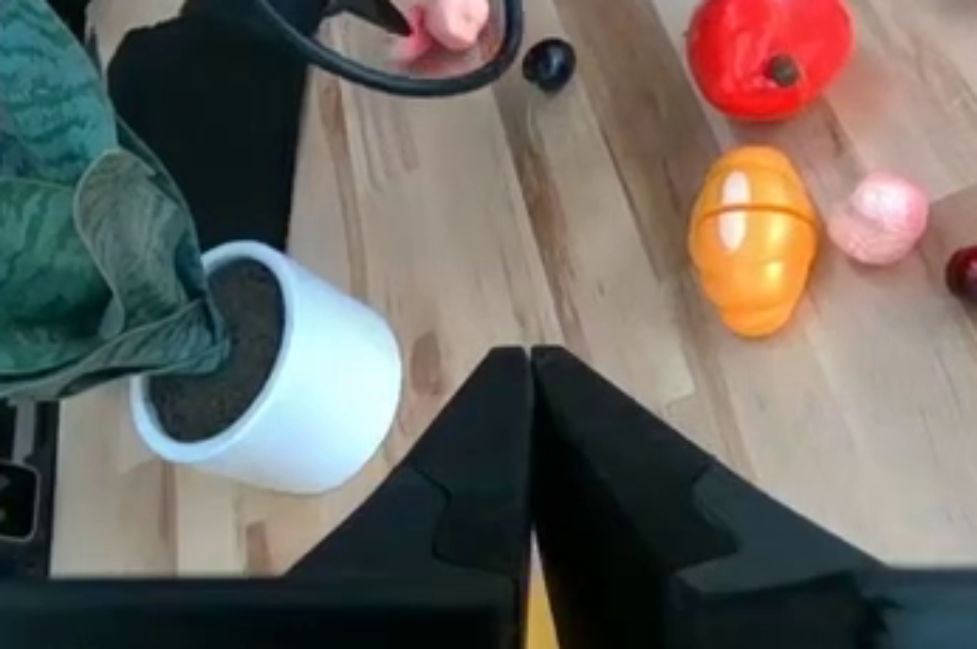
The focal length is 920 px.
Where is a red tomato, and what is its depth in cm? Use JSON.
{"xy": [775, 23], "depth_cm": 33.7}
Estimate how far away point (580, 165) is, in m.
0.41
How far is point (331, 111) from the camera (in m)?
0.53
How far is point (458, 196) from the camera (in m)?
0.45
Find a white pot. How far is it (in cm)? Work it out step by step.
Location: (303, 438)
Endpoints: (221, 472), (329, 286)
Span in the image = sqrt((329 - 221)**2 + (472 - 286)**2) = 215 px
Physical span ~ 8.7 cm
Distance = focal length * physical span / span in the image = 920 * 8.7 / 215 = 37.2 cm
